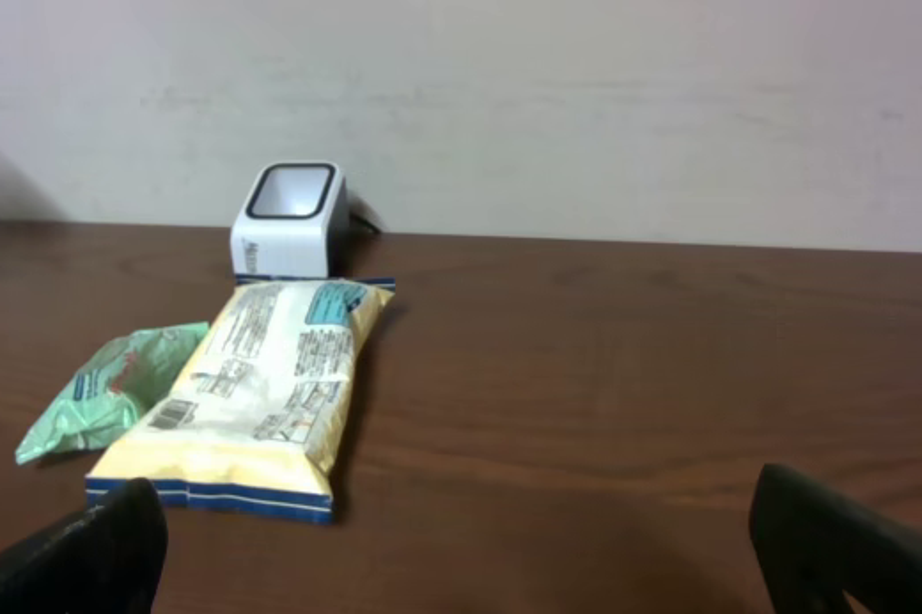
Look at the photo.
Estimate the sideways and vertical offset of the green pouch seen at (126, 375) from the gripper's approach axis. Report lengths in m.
Shift 0.198 m left and 0.107 m down.
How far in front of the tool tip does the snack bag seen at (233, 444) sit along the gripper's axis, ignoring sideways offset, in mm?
Roughly 169 mm.
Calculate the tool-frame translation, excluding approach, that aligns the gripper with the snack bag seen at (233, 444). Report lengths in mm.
Move the gripper 111 mm left and 111 mm down.
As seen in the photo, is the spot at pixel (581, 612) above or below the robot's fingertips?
In the photo, the spot at pixel (581, 612) is below the robot's fingertips.
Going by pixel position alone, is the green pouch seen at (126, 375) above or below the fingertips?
In the camera image, the green pouch seen at (126, 375) is above the fingertips.
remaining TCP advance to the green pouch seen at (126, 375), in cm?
Roughly 23.1 cm.
